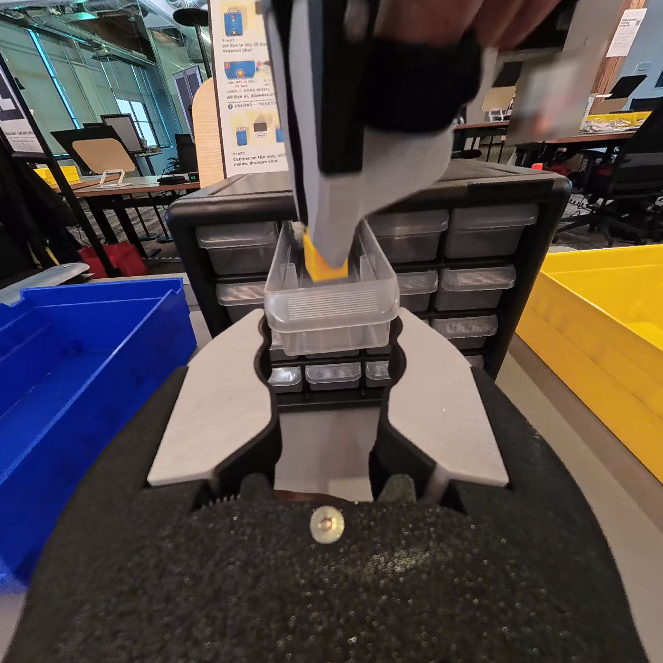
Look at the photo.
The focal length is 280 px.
* **closer: the surface at (282, 60) or the surface at (636, 405):** the surface at (282, 60)
* **the surface at (199, 133) observed depth:** 0.38 m
* **camera proximity the surface at (557, 30) vs the surface at (482, 466):** the surface at (482, 466)
* **extra camera distance the surface at (586, 154) compared to the surface at (51, 258):** 1.02 m
* **distance from the surface at (199, 133) to the surface at (51, 258):** 1.10 m
